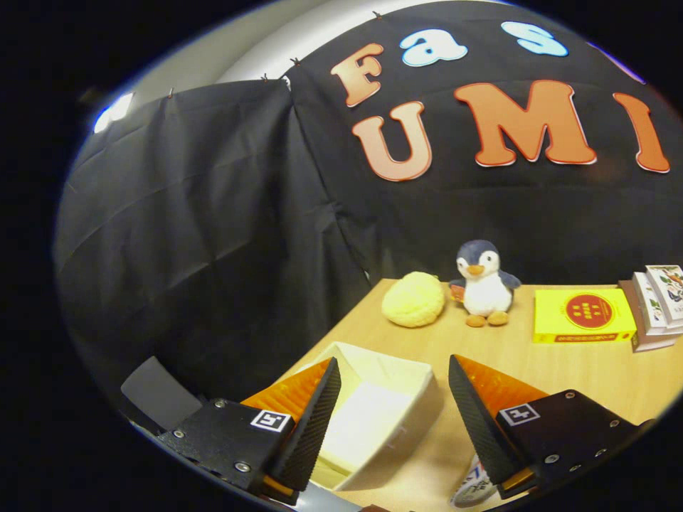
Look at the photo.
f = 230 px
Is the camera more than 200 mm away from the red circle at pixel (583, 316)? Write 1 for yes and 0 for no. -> 1
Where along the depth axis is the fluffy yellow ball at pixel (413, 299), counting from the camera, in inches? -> 20.2 in
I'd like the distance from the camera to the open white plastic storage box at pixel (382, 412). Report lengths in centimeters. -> 33.9 cm
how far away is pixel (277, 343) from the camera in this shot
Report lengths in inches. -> 39.8 in
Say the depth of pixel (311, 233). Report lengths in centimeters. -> 105.9 cm
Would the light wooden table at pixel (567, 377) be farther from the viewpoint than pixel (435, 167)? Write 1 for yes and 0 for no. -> 0
